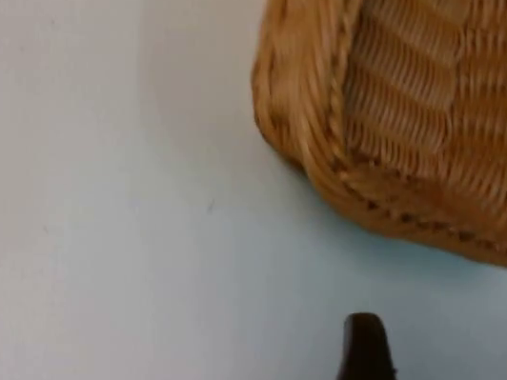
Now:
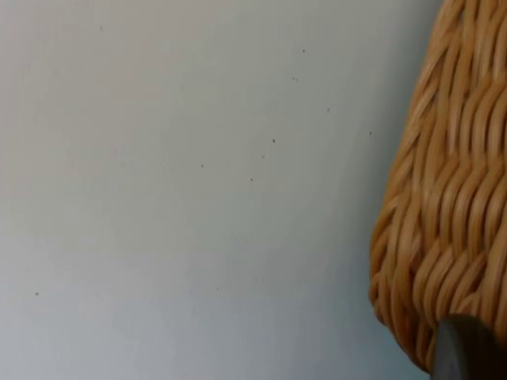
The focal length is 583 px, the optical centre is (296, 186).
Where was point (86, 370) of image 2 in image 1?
[113, 110]
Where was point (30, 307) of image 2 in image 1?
[50, 43]
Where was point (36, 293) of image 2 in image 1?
[54, 31]
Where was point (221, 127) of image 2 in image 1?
out of view
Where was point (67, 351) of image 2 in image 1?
[92, 89]
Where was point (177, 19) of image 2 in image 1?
out of view
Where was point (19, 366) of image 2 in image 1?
[52, 98]
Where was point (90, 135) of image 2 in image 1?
out of view
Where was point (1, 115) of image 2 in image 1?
out of view
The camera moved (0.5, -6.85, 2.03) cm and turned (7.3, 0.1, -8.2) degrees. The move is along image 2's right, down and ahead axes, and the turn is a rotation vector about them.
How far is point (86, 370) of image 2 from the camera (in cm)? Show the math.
Same point in image 1: (113, 110)
Lens distortion: small
With the camera's turn undone = (113, 110) rotated by (-7.3, -0.1, 8.2) degrees = (121, 159)
Parallax in y = 159 − 370 = -211 px
Pixels from centre = 159 − 186 = -27 px
Depth = (focal length × move down − pixels from centre × move ahead) / parallax = (583 × (-6.85) − (-27) × 2.03) / (-211) = (-3993.55 − (-54.81)) / (-211) = -3938.74 / (-211) = 18.7 cm
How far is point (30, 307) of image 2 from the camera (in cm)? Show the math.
Same point in image 1: (50, 43)
Lens distortion: small
With the camera's turn undone = (50, 43) rotated by (-7.3, -0.1, 8.2) degrees = (72, 87)
Parallax in y = 87 − 307 = -220 px
Pixels from centre = 87 − 186 = -99 px
Depth = (focal length × move down − pixels from centre × move ahead) / parallax = (583 × (-6.85) − (-99) × 2.03) / (-220) = (-3993.55 − (-200.97)) / (-220) = -3792.58 / (-220) = 17.2 cm
